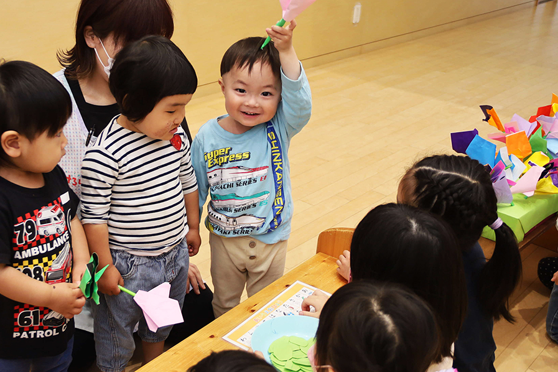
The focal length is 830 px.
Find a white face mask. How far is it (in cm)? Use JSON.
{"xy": [109, 60], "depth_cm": 207.6}
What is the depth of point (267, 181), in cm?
226.2
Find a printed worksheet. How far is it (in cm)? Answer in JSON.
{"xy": [270, 311], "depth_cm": 197.3}
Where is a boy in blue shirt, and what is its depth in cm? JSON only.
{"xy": [251, 165], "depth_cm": 224.2}
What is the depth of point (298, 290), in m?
2.06
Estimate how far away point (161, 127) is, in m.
1.95
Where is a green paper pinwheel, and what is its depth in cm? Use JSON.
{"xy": [91, 279], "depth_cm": 188.6}
